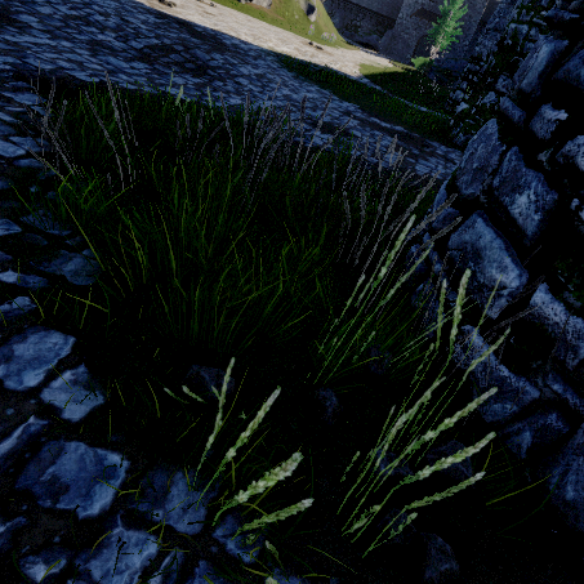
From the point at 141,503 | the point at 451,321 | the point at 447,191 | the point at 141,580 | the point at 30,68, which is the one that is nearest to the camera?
the point at 141,580

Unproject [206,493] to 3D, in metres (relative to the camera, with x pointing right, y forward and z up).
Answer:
(-0.37, 1.84, -0.90)

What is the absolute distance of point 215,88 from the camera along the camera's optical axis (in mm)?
8245

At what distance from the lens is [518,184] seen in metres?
2.76

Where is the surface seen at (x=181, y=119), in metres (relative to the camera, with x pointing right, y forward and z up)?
(-1.31, 5.15, 2.08)

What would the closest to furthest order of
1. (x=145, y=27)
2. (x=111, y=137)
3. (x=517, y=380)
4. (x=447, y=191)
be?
(x=517, y=380)
(x=447, y=191)
(x=111, y=137)
(x=145, y=27)

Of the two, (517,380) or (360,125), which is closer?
(517,380)

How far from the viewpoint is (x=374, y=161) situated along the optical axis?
296 inches

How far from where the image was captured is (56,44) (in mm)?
6839

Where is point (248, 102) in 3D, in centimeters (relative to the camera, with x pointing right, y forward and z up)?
(-43, 439, 196)

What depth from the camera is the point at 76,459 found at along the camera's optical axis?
5.96 feet

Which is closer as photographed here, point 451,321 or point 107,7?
point 451,321

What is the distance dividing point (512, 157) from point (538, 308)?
3.81ft

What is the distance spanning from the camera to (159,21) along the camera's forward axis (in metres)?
10.7

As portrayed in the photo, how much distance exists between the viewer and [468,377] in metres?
2.88

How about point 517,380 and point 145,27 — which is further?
point 145,27

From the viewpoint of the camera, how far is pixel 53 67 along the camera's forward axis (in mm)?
5789

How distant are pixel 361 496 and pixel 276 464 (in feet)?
1.50

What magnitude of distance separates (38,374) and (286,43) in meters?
18.2

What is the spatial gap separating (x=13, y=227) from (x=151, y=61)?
6613 mm

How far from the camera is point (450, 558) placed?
70.9 inches

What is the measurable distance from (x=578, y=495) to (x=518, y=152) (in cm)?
224

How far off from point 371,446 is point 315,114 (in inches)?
336
